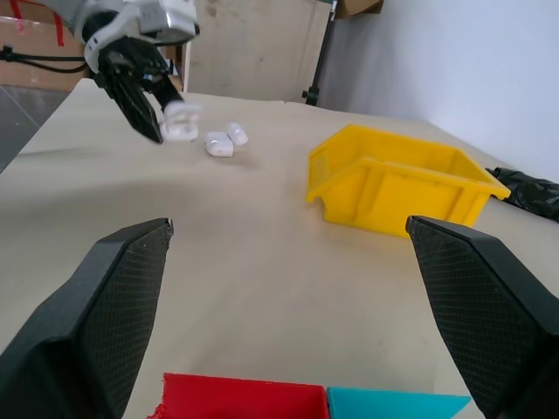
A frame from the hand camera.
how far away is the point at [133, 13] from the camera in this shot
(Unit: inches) Approximately 11.4 inches.
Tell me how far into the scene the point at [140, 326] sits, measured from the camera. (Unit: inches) Approximately 3.0 inches.
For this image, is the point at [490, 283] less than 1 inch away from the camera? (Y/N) N.
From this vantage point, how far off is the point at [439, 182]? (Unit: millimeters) Approximately 324 millimeters.
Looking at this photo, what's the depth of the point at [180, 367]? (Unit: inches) Approximately 7.1 inches.
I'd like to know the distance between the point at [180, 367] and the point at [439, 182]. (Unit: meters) Approximately 0.274 meters.
